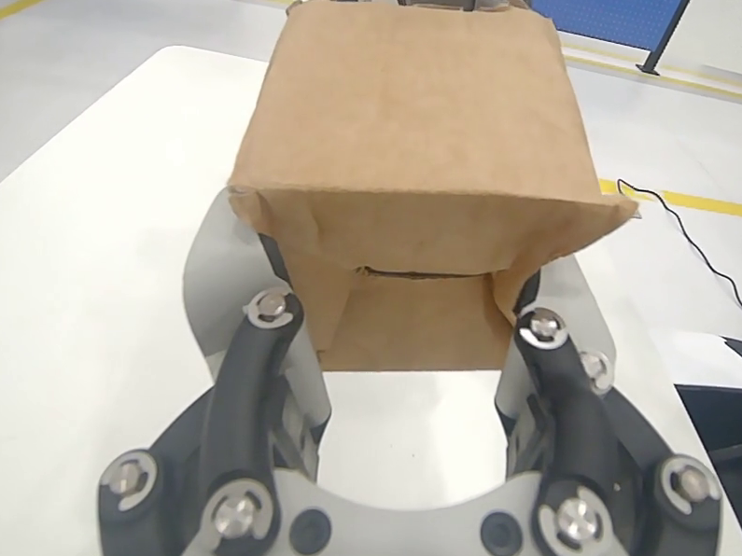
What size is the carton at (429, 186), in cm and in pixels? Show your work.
Actual span ≈ 7.7 cm
Edge pixels: (228, 186), (599, 186)
Span in the image = 599 - 228 = 371 px
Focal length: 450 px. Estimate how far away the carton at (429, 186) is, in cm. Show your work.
Distance = focal length × actual span / span in the image = 450 × 7.7 / 371 = 9.3 cm
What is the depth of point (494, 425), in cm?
31.3
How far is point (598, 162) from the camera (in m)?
2.03
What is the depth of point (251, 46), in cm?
220.5
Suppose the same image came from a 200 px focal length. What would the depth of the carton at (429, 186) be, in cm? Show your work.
Distance = focal length × actual span / span in the image = 200 × 7.7 / 371 = 4.2 cm
